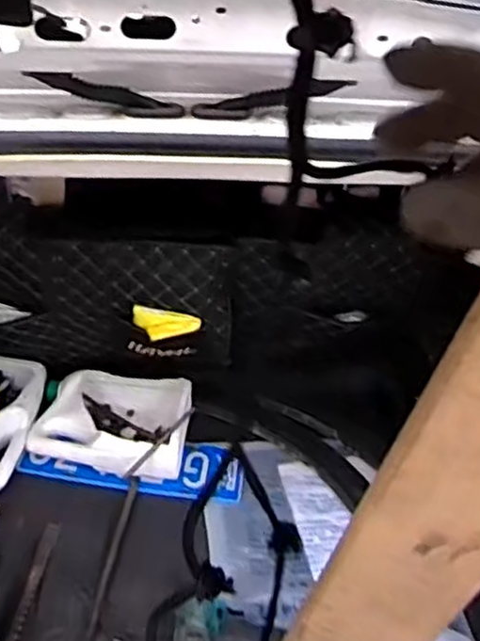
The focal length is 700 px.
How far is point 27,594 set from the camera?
3.855 ft

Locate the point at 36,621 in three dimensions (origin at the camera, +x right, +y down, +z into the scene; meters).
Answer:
(-0.318, 0.455, 1.158)

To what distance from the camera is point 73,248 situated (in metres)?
1.24

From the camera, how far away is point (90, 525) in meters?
1.30

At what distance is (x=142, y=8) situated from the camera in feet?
2.25

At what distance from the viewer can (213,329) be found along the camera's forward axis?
134.9 centimetres

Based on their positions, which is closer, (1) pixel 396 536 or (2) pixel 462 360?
(2) pixel 462 360

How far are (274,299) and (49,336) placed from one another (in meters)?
0.47

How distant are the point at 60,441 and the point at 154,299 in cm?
34.3

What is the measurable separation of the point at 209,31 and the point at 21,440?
0.92m

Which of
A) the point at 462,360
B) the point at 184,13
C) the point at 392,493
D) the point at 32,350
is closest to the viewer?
the point at 462,360

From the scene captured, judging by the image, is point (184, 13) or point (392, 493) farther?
point (184, 13)

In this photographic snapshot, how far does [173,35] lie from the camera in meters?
0.71

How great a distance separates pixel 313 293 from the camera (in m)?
1.43

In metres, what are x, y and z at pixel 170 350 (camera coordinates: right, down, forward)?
(-0.140, 0.054, 1.429)

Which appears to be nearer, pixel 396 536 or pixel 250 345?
pixel 396 536

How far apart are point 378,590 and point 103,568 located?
0.95 metres

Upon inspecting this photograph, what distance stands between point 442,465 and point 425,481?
13 mm

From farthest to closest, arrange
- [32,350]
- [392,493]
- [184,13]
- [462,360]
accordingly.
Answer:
1. [32,350]
2. [184,13]
3. [392,493]
4. [462,360]

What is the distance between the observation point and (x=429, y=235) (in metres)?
0.29

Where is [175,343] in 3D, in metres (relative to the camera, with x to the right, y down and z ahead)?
(-0.124, 0.037, 1.351)

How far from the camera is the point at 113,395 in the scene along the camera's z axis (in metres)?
1.53

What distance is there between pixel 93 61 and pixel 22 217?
553 mm
